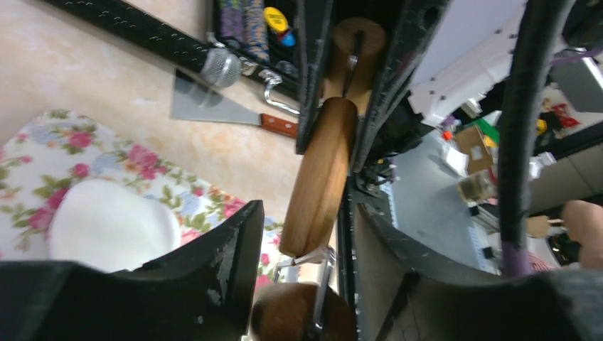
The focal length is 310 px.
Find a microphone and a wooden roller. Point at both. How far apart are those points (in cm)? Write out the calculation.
Microphone: at (210, 62), depth ~ 39.4 cm
Wooden roller: at (317, 195), depth ~ 15.0 cm
Gap across the image ~ 19.9 cm
Depth gap = 39.4 - 15.0 = 24.4 cm
Total distance = sqrt(gap across the image**2 + depth gap**2) = sqrt(19.9**2 + 24.4**2) = 31.5 cm
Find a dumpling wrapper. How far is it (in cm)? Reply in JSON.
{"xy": [114, 230], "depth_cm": 26.1}
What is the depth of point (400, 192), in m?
0.660
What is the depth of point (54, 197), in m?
0.251
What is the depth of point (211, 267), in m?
0.073
